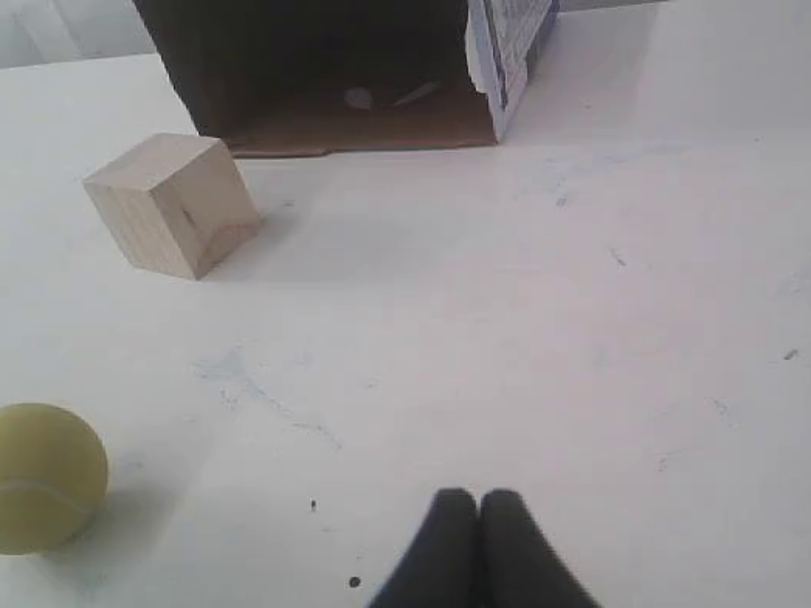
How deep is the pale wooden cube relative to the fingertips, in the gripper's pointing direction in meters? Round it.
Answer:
About 0.34 meters.
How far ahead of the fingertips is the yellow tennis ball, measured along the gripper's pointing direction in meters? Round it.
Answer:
About 0.15 meters.
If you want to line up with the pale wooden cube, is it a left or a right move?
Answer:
Left.
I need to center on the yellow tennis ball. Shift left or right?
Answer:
Left.
